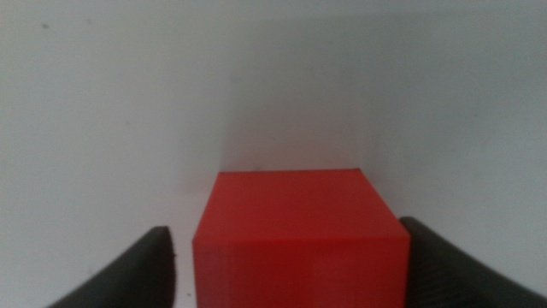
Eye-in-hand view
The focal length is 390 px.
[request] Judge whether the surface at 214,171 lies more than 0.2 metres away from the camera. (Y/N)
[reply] N.
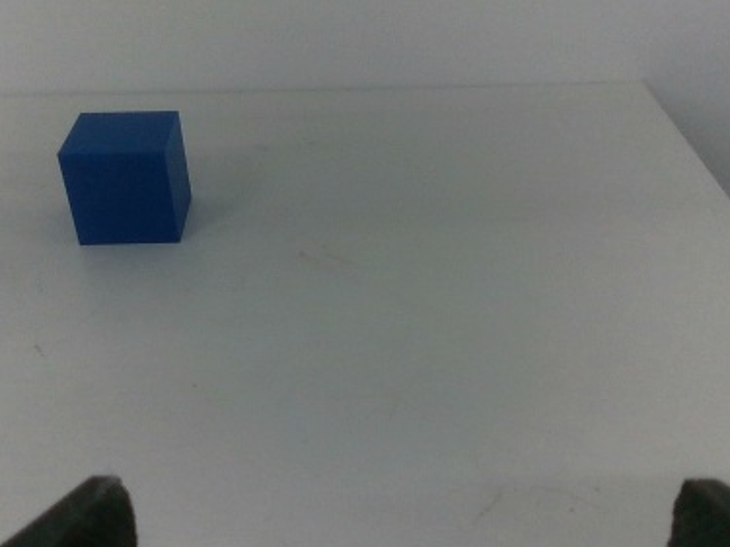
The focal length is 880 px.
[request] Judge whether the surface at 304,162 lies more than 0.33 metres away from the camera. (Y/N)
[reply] Y.
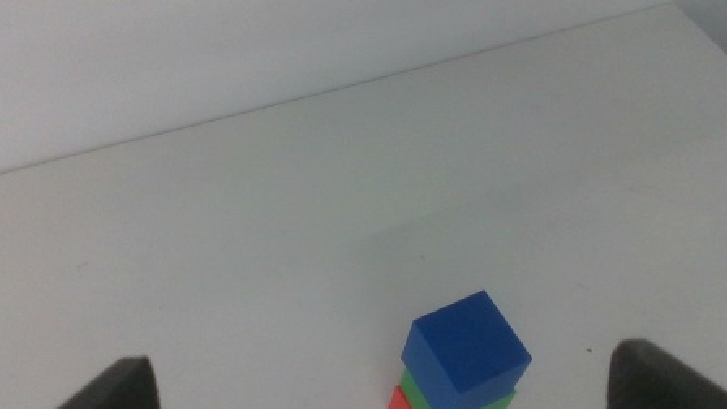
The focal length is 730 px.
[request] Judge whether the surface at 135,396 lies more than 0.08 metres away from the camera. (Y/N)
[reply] Y.
